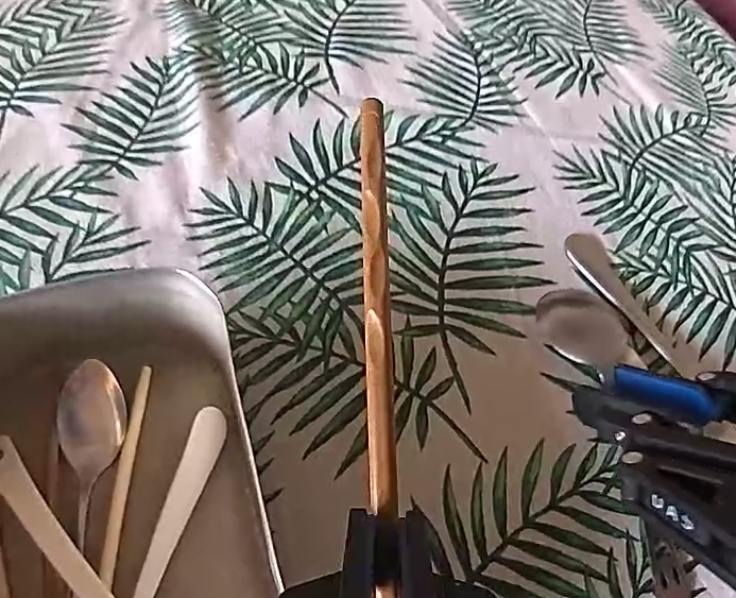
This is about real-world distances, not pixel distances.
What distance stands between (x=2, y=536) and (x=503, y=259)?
26.1 centimetres

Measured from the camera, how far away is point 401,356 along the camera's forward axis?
284 mm

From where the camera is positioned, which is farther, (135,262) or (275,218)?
(275,218)

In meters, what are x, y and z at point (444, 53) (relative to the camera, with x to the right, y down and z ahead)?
(0.050, -0.167, 0.419)

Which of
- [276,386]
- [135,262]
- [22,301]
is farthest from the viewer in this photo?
[135,262]

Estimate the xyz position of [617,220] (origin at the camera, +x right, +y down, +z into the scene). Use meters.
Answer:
(0.141, -0.047, 0.352)

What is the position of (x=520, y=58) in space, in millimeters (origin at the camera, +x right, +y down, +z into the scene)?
(106, -171, 431)

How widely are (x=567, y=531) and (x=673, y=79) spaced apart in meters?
0.377

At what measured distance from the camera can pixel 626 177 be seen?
0.374 metres

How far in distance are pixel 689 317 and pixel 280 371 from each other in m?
0.215

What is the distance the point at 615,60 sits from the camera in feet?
1.487

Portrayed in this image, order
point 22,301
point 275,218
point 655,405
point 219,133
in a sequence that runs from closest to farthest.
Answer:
point 22,301
point 655,405
point 275,218
point 219,133

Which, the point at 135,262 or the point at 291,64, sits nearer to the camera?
the point at 135,262

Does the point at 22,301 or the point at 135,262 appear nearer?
the point at 22,301

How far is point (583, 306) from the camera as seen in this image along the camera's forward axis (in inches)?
12.31

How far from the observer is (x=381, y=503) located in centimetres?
12.3

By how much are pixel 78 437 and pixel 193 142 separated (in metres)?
0.176

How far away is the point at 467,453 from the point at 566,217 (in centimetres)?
15.3

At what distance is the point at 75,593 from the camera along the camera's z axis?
189 millimetres

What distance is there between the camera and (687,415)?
239 mm

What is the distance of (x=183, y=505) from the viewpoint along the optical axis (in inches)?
8.90

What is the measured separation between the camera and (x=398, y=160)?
13.88 inches

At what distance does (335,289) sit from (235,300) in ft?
0.150
